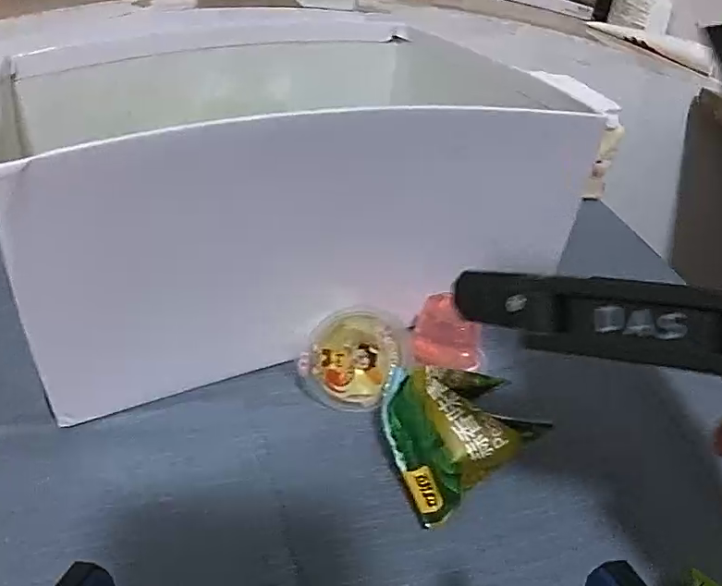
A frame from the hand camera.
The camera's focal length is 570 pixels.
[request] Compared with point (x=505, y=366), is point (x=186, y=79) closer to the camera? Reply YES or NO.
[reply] NO
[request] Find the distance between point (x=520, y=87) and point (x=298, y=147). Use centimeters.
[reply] ~19.0 cm
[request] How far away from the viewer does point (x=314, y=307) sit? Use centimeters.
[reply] ~24.6 cm
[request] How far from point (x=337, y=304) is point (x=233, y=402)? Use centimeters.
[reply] ~6.3 cm
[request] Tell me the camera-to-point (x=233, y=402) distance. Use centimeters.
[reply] ~23.6 cm
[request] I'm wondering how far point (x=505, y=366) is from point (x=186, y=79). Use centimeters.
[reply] ~27.1 cm
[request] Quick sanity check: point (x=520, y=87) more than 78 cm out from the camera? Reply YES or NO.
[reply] NO
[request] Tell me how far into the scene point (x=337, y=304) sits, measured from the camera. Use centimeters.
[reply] ~25.3 cm
